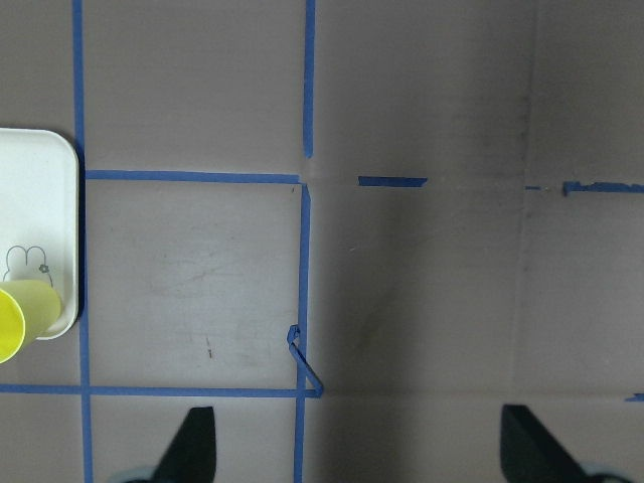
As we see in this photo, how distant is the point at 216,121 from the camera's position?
1.609 ft

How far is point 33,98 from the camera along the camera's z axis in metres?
0.483

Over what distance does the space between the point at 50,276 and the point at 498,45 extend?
0.536m

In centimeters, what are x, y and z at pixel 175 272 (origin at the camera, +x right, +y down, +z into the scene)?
(-16.4, 3.4, 50.6)

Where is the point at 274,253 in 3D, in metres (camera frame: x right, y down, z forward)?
(-0.057, 0.013, 0.507)

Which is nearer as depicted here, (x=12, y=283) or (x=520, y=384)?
(x=12, y=283)

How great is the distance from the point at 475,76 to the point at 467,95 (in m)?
0.020

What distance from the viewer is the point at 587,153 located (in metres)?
0.505

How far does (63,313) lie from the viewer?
0.501m

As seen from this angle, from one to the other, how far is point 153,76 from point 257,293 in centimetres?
25.2

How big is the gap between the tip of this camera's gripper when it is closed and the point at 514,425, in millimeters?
50

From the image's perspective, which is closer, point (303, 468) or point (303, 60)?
point (303, 60)

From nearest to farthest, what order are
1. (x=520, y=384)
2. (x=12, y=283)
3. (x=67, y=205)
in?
(x=12, y=283) → (x=67, y=205) → (x=520, y=384)

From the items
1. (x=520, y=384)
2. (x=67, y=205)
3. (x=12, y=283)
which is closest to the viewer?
(x=12, y=283)

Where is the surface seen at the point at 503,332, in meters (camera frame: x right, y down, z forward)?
(0.199, 0.103, 0.523)

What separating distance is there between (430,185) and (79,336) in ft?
1.369

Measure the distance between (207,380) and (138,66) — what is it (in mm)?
345

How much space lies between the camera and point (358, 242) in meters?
0.508

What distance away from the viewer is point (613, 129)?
1.649 ft

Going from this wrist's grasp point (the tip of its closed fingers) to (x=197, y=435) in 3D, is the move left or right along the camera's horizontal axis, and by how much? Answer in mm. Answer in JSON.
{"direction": "left", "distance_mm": 47}

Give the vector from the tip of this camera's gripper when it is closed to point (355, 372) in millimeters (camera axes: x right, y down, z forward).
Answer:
(21, 90, 363)

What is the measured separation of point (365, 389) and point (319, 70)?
1.157 ft

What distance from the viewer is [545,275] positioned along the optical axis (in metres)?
0.518

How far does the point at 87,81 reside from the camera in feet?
1.583

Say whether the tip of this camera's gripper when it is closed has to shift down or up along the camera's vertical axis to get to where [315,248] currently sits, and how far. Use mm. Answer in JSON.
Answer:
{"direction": "up", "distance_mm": 51}

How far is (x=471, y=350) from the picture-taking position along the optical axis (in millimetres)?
525

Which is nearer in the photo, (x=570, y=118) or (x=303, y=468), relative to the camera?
(x=570, y=118)
